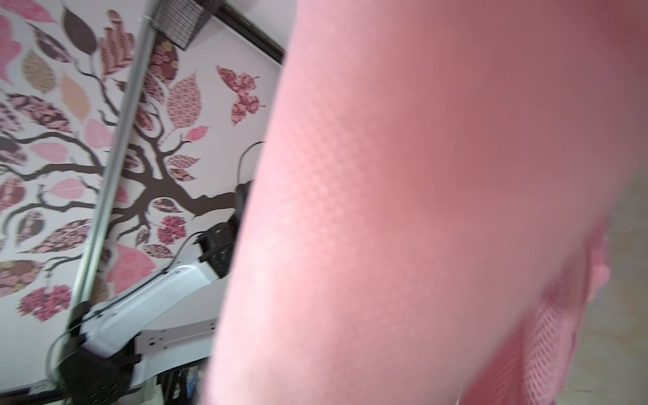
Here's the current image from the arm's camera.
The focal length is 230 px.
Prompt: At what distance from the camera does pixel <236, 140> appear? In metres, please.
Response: about 0.775 m

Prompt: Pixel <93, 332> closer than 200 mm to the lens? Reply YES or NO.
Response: NO

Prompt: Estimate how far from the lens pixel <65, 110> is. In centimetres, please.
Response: about 51.9 cm

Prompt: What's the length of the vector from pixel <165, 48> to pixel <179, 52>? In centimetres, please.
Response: about 3.3 cm

